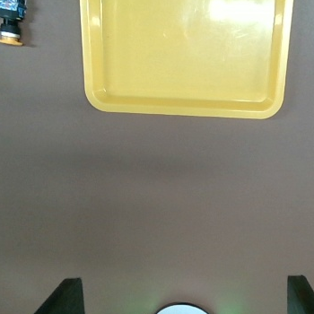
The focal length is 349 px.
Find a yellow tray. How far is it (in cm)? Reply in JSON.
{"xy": [188, 29], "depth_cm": 57.2}
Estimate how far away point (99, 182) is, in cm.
66.0
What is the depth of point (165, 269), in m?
0.706
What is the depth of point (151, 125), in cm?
62.2
